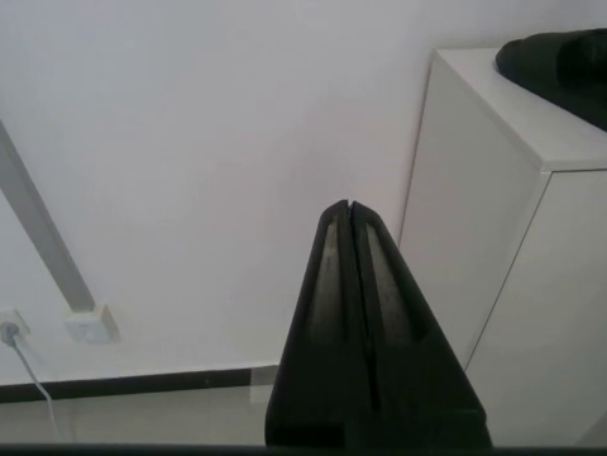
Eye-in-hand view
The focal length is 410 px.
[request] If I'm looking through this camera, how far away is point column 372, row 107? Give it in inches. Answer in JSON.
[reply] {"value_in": 21.2}
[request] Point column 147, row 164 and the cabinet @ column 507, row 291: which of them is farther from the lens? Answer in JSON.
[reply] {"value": "point column 147, row 164"}
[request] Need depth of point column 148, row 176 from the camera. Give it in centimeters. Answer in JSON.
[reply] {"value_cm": 57.8}
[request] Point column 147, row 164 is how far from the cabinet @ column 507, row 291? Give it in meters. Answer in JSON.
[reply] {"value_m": 0.467}
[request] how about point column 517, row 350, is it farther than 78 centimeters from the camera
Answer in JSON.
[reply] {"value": false}
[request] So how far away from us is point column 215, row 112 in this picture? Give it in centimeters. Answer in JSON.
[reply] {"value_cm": 52.6}
